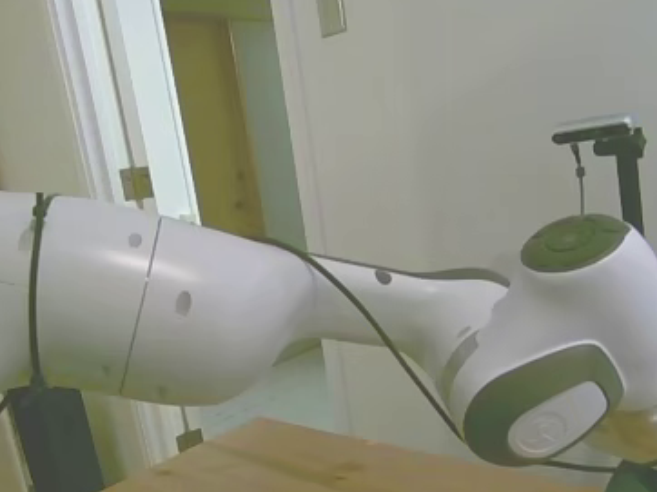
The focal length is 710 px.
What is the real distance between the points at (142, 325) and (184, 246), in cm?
4.9
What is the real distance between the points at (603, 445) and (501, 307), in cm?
22.9
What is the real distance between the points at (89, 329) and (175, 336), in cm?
4.2
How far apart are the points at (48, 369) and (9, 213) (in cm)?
8.2
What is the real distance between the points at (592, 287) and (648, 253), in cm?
5.0
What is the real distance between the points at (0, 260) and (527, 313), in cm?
30.4
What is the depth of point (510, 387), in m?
0.454
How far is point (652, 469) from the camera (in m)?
0.629
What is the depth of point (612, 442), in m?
0.615
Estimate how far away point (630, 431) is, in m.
0.519
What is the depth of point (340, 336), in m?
0.539
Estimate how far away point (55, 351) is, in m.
0.369
